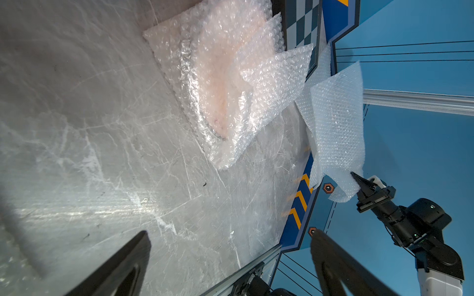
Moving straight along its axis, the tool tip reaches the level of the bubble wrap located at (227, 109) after 11 cm.
